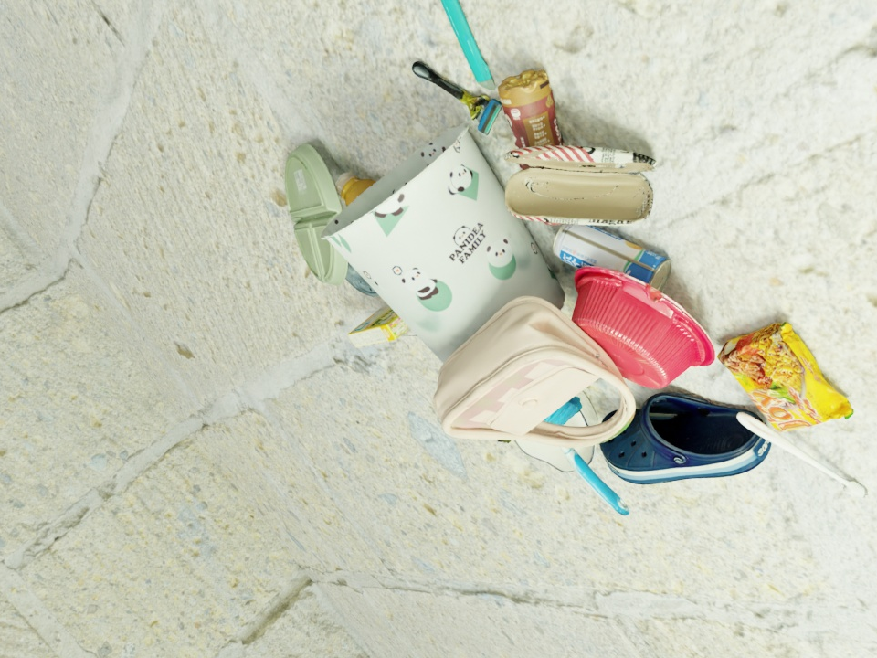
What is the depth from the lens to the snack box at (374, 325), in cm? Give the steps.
Opposite edges: (354, 347), (398, 316)
Actual size parallel to the image plane ≈ 8.9 cm
Size in pixels = √((398 − 354)² + (347 − 316)²) = 54 px
Focal length ≈ 840 px
Depth = focal length × actual size ÷ size in pixels = 840 × 8.9 ÷ 54 = 138.4 cm
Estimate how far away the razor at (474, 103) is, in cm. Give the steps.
Opposite edges: (411, 67), (499, 112)
Actual size parallel to the image plane ≈ 12.1 cm
Size in pixels = √((499 − 411)² + (112 − 67)²) = 99 px
Depth = focal length × actual size ÷ size in pixels = 840 × 12.1 ÷ 99 = 102.7 cm
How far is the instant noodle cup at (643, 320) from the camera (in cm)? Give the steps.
Opposite edges: (581, 267), (679, 375)
Actual size parallel to the image plane ≈ 17.3 cm
Size in pixels = √((679 − 581)² + (375 − 267)²) = 146 px
Depth = focal length × actual size ÷ size in pixels = 840 × 17.3 ÷ 146 = 99.5 cm
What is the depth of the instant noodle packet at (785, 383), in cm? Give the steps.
Opposite edges: (719, 353), (852, 412)
Actual size parallel to the image plane ≈ 16.3 cm
Size in pixels = √((852 − 719)² + (412 − 353)²) = 145 px
Depth = focal length × actual size ÷ size in pixels = 840 × 16.3 ÷ 145 = 94.4 cm
